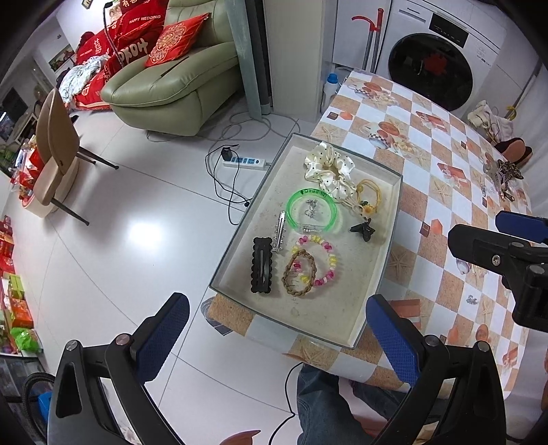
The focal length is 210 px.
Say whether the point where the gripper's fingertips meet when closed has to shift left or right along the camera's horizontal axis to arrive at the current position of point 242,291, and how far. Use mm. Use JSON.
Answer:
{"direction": "left", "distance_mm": 49}

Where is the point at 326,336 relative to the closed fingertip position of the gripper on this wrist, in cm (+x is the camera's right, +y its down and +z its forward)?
(6.9, 10.8, 13.3)

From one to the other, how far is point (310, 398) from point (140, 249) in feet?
3.32

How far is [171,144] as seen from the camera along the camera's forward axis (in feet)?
3.73

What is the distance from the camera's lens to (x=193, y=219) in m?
0.96

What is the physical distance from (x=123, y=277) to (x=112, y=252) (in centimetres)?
18.1

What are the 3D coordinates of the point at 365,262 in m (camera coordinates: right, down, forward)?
(0.134, 0.043, 0.296)

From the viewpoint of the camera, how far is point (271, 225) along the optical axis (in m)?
0.32

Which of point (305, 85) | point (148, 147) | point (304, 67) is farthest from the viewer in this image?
point (148, 147)

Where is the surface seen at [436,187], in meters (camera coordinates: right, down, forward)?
(0.330, -0.097, 0.336)

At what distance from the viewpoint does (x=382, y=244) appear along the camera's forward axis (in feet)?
0.99

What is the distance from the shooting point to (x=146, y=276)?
2.921 ft

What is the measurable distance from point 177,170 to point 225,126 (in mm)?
395

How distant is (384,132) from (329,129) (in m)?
0.13

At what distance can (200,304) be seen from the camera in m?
0.84

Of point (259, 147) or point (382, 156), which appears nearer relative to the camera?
point (382, 156)

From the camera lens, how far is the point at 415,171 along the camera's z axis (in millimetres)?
350

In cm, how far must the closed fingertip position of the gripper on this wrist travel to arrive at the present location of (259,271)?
16.4

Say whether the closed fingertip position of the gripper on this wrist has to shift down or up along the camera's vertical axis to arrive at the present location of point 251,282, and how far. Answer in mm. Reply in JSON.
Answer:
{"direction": "down", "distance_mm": 33}

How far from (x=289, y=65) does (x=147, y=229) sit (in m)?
1.11

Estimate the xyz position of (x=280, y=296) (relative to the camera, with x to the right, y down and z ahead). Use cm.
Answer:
(0.6, 8.8, 28.5)

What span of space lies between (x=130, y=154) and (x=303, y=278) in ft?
4.97

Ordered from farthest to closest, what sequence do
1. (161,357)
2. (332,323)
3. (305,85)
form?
1. (305,85)
2. (332,323)
3. (161,357)

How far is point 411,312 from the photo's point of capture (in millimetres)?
270

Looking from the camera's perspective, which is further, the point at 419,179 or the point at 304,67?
the point at 304,67

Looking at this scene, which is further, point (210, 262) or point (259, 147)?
point (259, 147)

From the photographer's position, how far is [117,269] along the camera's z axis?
0.91 m
